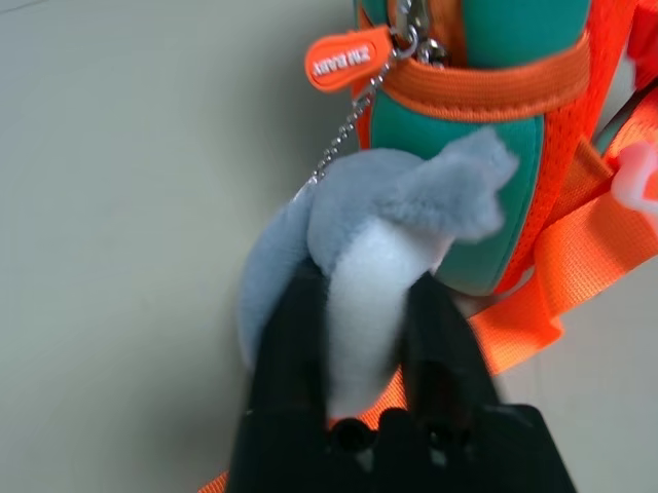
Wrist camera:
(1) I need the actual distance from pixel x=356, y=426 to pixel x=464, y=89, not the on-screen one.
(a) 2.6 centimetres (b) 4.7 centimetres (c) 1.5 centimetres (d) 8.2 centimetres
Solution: (d)
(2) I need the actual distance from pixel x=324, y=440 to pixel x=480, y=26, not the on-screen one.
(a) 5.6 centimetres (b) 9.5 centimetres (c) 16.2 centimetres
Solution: (b)
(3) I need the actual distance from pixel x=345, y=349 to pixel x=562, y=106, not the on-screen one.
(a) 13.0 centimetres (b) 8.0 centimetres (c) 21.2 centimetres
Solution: (b)
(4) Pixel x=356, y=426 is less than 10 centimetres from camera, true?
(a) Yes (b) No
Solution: (a)
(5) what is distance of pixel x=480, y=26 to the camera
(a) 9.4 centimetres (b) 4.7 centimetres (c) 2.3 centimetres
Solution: (a)
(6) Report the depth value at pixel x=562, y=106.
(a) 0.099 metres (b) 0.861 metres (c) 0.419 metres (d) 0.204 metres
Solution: (a)
